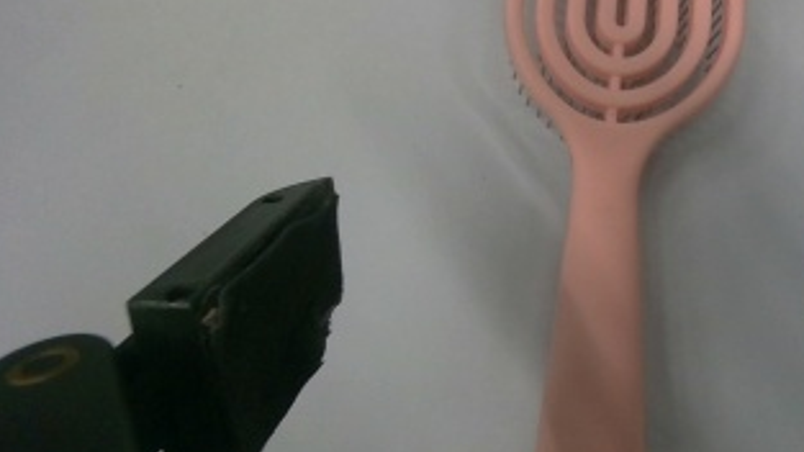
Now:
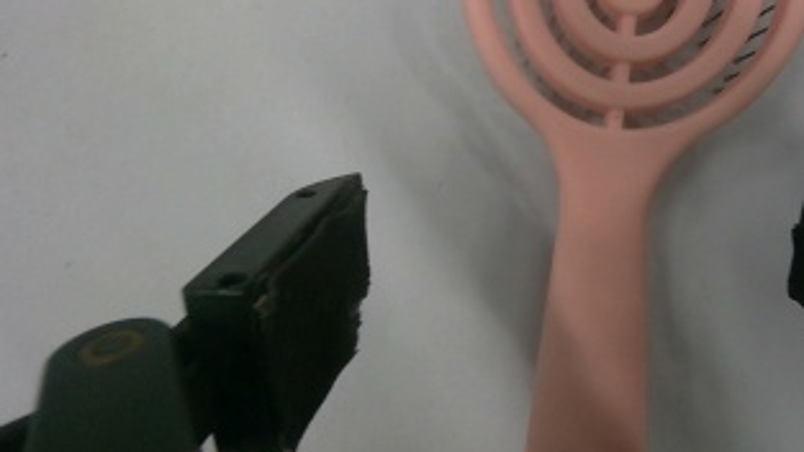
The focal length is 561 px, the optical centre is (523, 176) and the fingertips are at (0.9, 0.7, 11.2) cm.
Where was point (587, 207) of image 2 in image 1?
[594, 182]
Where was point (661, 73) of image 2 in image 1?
[643, 82]
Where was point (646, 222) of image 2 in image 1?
[638, 198]
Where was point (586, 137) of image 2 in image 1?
[592, 128]
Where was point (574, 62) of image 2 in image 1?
[581, 76]
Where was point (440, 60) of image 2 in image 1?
[485, 89]
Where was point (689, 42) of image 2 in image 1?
[661, 61]
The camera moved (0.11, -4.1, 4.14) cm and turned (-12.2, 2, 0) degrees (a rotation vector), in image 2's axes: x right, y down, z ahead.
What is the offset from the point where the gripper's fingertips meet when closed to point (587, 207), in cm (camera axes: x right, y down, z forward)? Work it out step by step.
Match in image 1: (594, 182)
Lens distortion: small
With the camera's turn undone = (594, 182) rotated by (12.2, -2, 0) degrees = (575, 61)
Parallax in y = 61 - 207 = -146 px
Pixels from centre = 61 - 176 = -115 px
Depth = (focal length * move down - pixels from centre * move ahead) / parallax = (561 * (-4.1) - (-115) * 4.14) / (-146) = (-2300.1 - (-476.1)) / (-146) = -1824 / (-146) = 12.5 cm
Right of the camera = (x - centre x) * depth / focal length = (587 - 523) * 12.5 / 561 = 1.4 cm
Down from the camera = (y - centre y) * depth / focal length = (207 - 176) * 12.5 / 561 = 0.7 cm
From the fingertips = (right, down, depth) - fingertips = (1.4, 0.7, 12.5) - (0.9, 0.7, 11.2) = (0.5, 0.0, 1.3) cm
Between the fingers? maybe
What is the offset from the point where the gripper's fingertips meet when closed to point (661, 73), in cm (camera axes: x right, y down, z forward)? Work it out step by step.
Match in image 1: (643, 82)
Lens distortion: small
With the camera's turn undone = (643, 82) rotated by (12.2, -2, 0) degrees = (629, -46)
Parallax in y = -46 - 73 = -119 px
Pixels from centre = -46 - 176 = -222 px
Depth = (focal length * move down - pixels from centre * move ahead) / parallax = (561 * (-4.1) - (-222) * 4.14) / (-119) = (-2300.1 - (-919.08)) / (-119) = -1381.02 / (-119) = 11.6 cm
Right of the camera = (x - centre x) * depth / focal length = (661 - 523) * 11.6 / 561 = 2.9 cm
Down from the camera = (y - centre y) * depth / focal length = (73 - 176) * 11.6 / 561 = -2.1 cm
From the fingertips = (right, down, depth) - fingertips = (2.9, -2.1, 11.6) - (0.9, 0.7, 11.2) = (2.0, -2.8, 0.4) cm
Between the fingers? no
